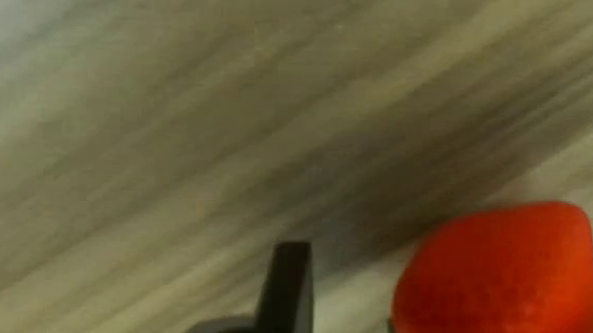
1. What's the range from the camera to the spot at pixel (235,245)?
Options: 10 cm | 5 cm | 18 cm | 3 cm
18 cm
2. Estimate how far from the lens the spot at pixel (376,139) is.
Options: 34 cm | 17 cm | 68 cm | 137 cm
17 cm
3. What's the camera's distance to the spot at pixel (581,329)?
Options: 8 cm | 27 cm | 15 cm
15 cm
4. What's the distance from my viewpoint to the spot at pixel (14,304)?
Options: 10 cm | 3 cm | 18 cm | 5 cm
18 cm
5. How far is the spot at pixel (127,151) from where the picture was taken?
Options: 104 cm | 17 cm | 31 cm | 56 cm
17 cm
6. Give me the range from the camera to the spot at pixel (378,106).
Options: 11 cm | 16 cm
16 cm
7. Report the depth value at the spot at pixel (47,178).
Options: 58 cm | 31 cm | 17 cm | 9 cm
17 cm
8. What is the true 3D distance from the spot at pixel (14,304) to the spot at pixel (47,178)?
Options: 2 cm | 3 cm
3 cm
